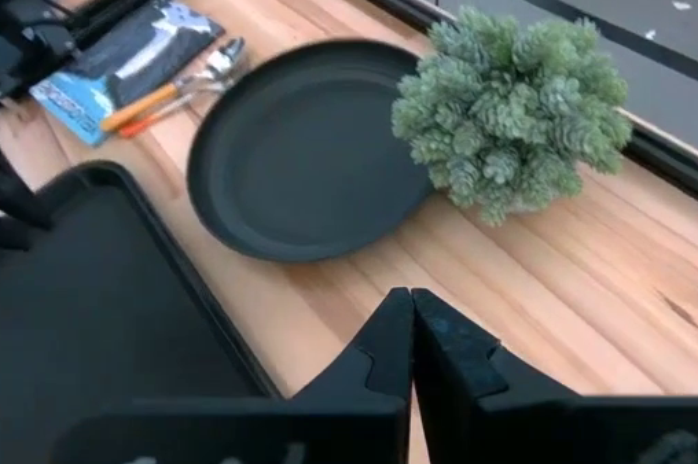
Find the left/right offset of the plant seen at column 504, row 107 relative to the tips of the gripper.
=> Right 6.7 centimetres
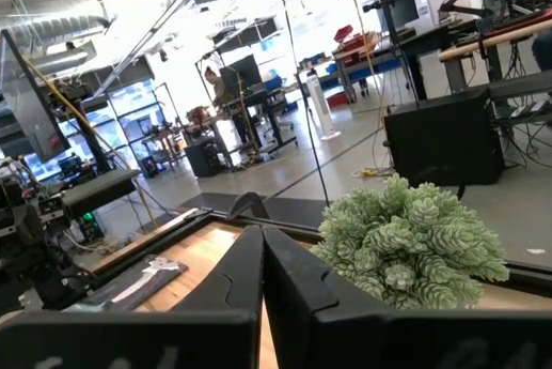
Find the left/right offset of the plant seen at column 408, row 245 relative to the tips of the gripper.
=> Right 12.5 centimetres
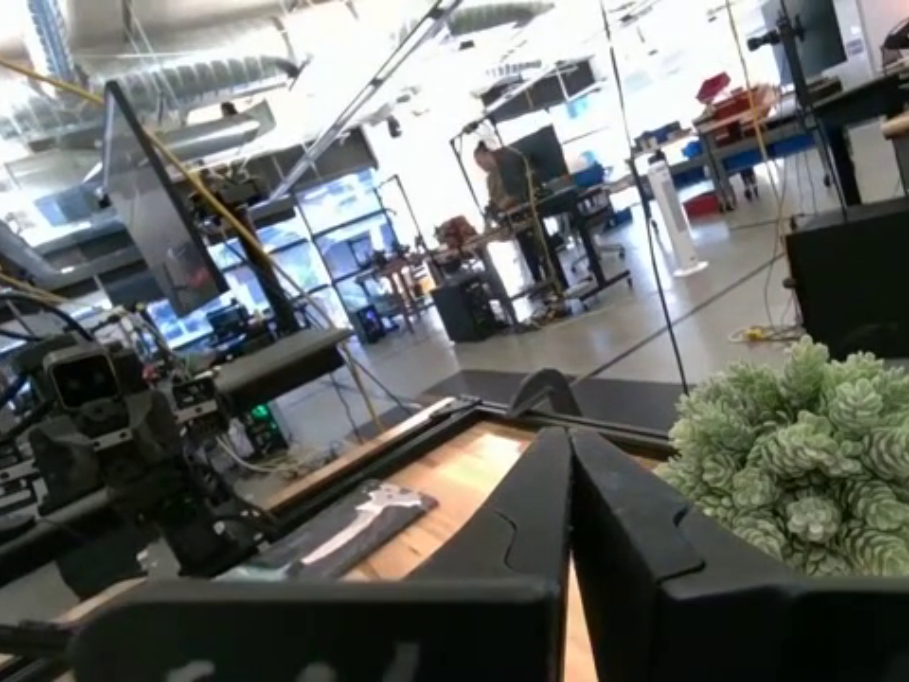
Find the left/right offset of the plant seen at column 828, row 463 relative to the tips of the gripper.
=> Right 12.5 centimetres
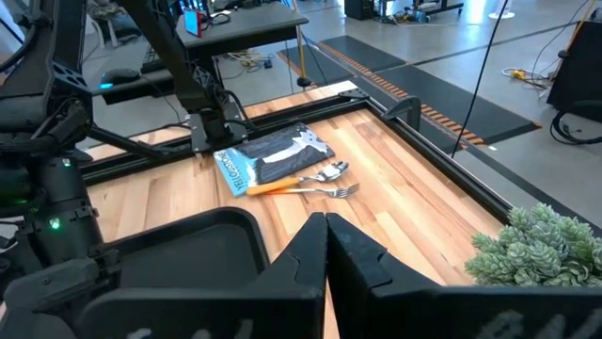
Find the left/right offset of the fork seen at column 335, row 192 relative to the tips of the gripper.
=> Right 5.3 centimetres
